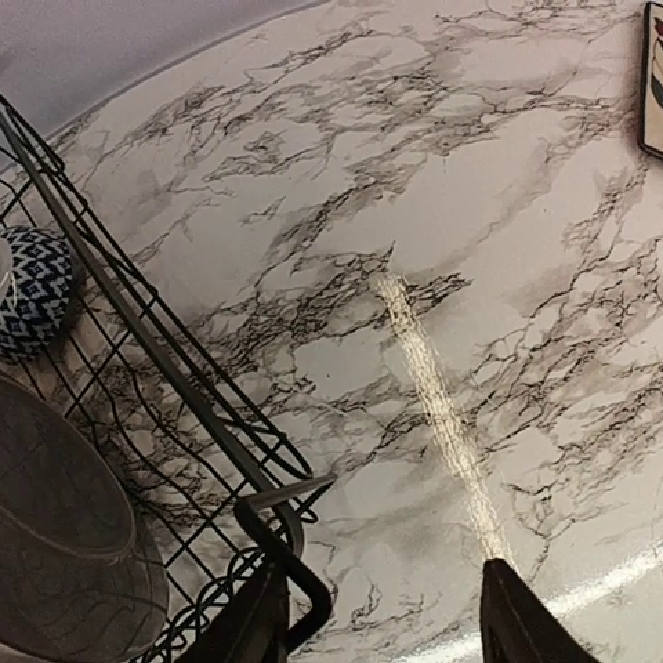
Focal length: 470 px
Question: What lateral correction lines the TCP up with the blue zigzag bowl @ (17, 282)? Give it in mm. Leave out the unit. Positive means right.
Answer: -262

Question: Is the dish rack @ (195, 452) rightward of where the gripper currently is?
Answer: No.

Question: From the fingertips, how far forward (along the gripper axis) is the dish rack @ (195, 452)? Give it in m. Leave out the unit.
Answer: 0.173

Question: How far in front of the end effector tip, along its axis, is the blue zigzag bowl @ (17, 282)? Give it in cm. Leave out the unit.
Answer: 19.3

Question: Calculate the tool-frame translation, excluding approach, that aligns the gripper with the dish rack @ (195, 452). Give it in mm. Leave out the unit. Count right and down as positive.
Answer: (-127, 104)

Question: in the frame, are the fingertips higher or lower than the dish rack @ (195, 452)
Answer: Lower.

